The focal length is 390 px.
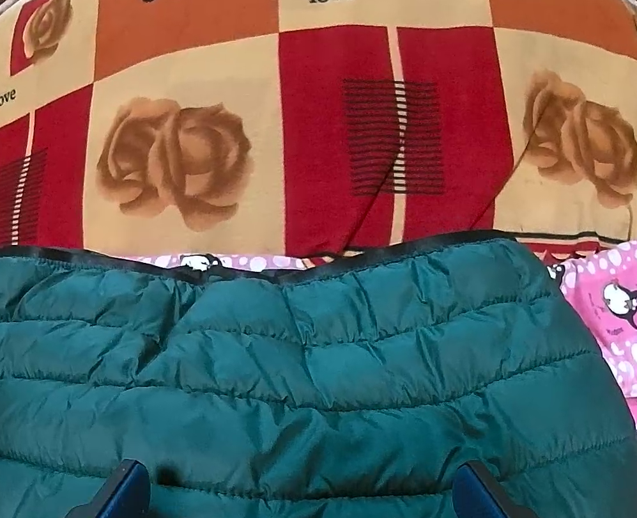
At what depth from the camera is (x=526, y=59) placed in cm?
40.0

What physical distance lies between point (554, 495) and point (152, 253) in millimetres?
444

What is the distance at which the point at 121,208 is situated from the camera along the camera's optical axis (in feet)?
1.43

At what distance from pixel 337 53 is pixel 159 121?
22.0cm

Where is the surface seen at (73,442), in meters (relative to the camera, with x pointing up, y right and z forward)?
(-0.063, -0.091, 0.113)

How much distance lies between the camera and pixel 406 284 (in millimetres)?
208

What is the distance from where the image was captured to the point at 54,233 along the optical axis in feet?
1.46

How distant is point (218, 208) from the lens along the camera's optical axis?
0.43m

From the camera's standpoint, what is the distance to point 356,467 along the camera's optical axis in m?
0.12

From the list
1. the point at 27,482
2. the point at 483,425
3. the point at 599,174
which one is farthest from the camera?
the point at 599,174

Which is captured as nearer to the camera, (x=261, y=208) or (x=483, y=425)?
(x=483, y=425)

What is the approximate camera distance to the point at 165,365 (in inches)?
6.06

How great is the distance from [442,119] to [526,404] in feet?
1.17

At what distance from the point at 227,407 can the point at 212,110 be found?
0.38 meters

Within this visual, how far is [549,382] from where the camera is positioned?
0.15 metres

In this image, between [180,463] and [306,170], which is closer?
[180,463]

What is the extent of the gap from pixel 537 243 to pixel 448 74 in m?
0.22

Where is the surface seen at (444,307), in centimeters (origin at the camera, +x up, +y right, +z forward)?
(-2.2, 6.4, 19.2)

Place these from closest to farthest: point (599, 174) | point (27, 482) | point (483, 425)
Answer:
point (27, 482), point (483, 425), point (599, 174)

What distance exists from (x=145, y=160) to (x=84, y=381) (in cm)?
35.5

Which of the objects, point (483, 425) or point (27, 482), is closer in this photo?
point (27, 482)

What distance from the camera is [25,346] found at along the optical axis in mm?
158

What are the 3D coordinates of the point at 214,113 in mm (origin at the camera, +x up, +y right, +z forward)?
(175, -115, 429)
